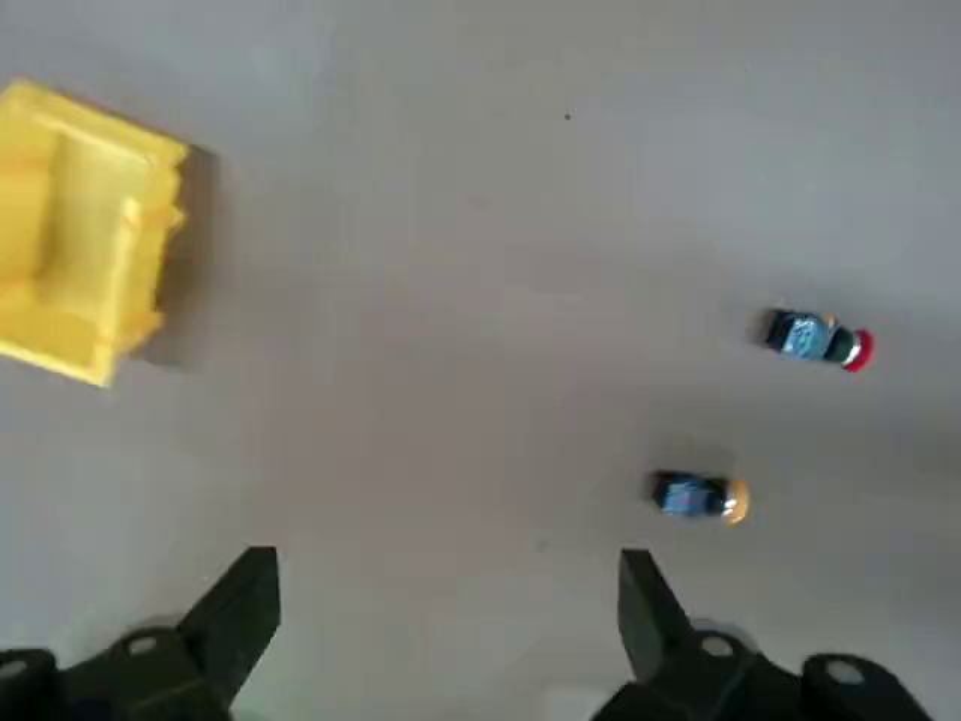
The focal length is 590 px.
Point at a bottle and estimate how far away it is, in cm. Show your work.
Location: (700, 494)
Edges: (647, 488), (750, 503)
Apparent span = sqrt((750 - 647)^2 + (503 - 488)^2) = 104 px
Physical span: about 9.9 cm
Depth = focal length * physical span / apparent span = 590 * 9.9 / 104 = 56.2 cm
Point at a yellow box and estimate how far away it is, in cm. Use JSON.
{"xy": [83, 248], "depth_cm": 45.5}
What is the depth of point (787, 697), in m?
0.09
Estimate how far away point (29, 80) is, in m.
0.42
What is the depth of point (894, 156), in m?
0.46
